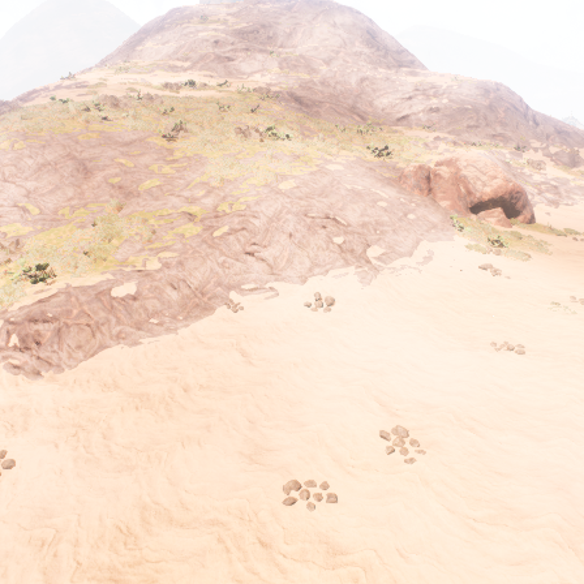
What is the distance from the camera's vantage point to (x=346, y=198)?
44.1 ft

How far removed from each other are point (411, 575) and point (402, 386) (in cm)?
318

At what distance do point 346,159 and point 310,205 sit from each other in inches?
193

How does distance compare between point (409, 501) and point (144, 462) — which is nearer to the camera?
point (409, 501)

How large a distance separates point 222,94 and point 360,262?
16848mm

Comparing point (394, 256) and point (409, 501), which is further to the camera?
point (394, 256)

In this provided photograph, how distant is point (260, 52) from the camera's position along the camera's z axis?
36.6m

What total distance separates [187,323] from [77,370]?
223 cm

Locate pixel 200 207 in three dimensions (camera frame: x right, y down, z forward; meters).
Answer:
(-2.64, -2.47, 11.78)

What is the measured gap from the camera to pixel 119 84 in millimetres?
24895

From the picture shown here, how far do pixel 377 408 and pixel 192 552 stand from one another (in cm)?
315

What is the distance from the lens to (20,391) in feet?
23.4

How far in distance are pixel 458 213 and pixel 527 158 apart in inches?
590

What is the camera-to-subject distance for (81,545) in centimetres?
451

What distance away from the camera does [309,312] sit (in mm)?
9644

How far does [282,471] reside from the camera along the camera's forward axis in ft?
17.7

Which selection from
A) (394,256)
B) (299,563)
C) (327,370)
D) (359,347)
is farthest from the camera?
(394,256)

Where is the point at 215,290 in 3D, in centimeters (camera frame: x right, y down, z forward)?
(-182, -11, 1004)

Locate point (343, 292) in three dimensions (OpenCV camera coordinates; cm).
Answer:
(127, -5, 1038)

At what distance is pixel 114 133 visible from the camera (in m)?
14.2

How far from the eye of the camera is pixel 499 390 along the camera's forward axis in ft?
22.1

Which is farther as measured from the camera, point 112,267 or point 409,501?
point 112,267

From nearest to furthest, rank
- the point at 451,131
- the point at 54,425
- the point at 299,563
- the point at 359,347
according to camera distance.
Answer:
the point at 299,563, the point at 54,425, the point at 359,347, the point at 451,131
